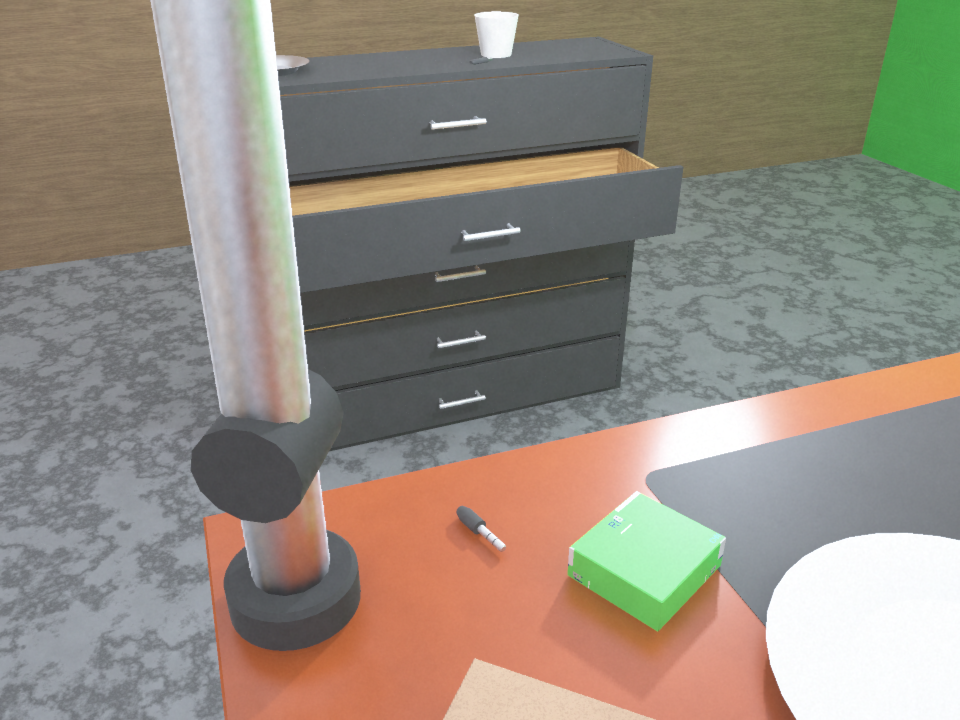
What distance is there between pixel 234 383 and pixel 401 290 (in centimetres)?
135.8

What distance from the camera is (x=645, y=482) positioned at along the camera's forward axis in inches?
28.09

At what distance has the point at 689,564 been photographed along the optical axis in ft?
1.933

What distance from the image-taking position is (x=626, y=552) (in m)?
0.599

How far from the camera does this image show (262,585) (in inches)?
21.98

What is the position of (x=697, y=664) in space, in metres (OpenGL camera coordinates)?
(0.143, -0.200, -0.551)

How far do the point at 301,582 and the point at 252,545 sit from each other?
0.042m

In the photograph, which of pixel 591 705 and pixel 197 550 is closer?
pixel 591 705

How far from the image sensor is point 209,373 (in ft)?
7.454

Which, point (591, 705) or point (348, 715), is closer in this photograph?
point (591, 705)

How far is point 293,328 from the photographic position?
472 mm

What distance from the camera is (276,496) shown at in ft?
1.628

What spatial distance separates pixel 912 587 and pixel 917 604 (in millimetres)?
14

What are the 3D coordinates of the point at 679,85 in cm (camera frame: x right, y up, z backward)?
(82.1, 113.0, -345.1)

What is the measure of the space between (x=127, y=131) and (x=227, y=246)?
8.743 ft

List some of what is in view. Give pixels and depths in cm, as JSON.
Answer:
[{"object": "plug", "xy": [478, 526], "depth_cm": 65.4}]

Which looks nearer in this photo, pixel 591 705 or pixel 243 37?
pixel 243 37

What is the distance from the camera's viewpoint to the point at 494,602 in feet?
1.962
